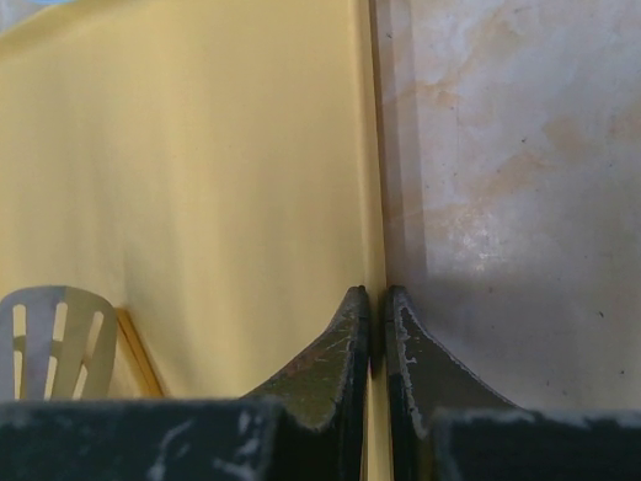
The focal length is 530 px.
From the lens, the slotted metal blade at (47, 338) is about 22.9 centimetres away.
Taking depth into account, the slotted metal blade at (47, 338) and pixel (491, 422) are 23.1 centimetres apart.
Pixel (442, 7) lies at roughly 13.4 centimetres from the camera.
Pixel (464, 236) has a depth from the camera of 13.5 centimetres.
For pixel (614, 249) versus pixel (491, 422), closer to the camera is pixel (491, 422).
